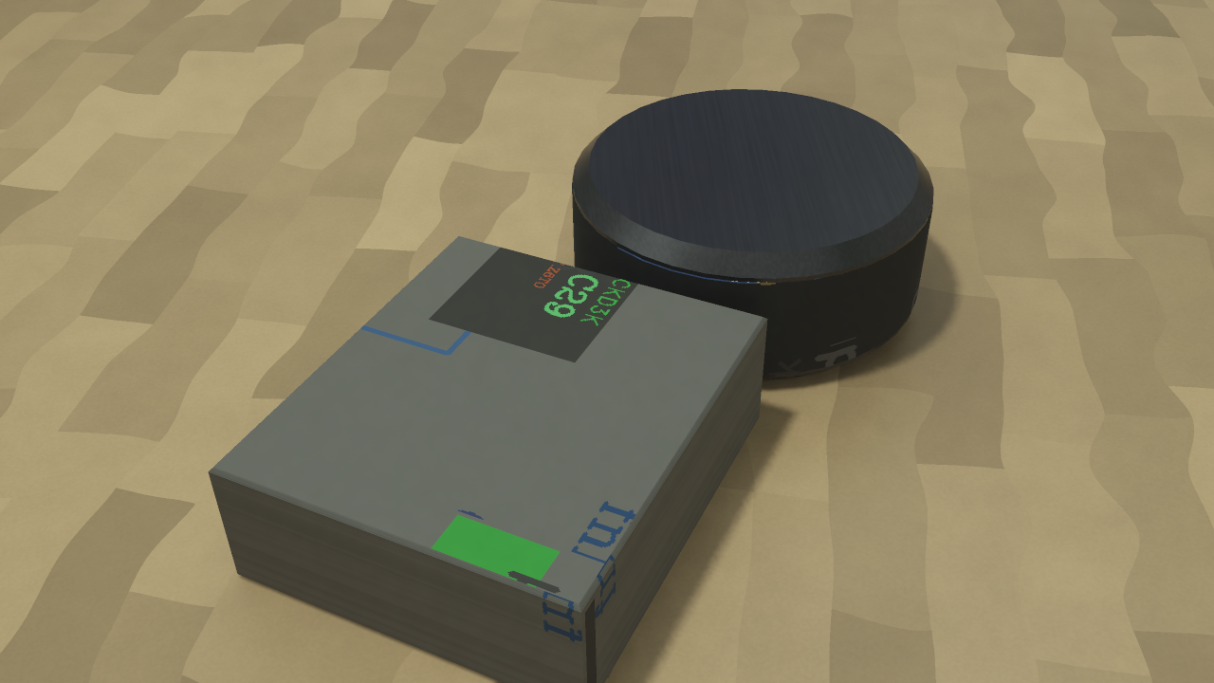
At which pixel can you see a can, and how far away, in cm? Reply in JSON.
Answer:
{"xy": [762, 217], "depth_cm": 26.8}

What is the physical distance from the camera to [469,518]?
0.206 m

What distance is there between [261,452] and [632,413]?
0.068 meters

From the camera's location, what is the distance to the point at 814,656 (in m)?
0.217

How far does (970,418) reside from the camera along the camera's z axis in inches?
10.53

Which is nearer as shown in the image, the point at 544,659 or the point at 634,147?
the point at 544,659

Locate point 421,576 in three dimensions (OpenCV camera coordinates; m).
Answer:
(-0.031, 0.039, 0.205)

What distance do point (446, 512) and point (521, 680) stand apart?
0.105 feet

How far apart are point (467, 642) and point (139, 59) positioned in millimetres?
291

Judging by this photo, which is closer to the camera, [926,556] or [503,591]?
[503,591]

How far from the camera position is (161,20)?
0.446m

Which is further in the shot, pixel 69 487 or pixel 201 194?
pixel 201 194

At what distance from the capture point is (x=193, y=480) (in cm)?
25.5

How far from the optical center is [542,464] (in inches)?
8.51

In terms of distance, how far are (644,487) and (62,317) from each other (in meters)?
0.170

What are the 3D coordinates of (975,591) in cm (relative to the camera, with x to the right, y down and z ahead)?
(6.9, 4.7, 22.9)

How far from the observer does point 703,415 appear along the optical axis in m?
0.227

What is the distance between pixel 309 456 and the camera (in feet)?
0.717
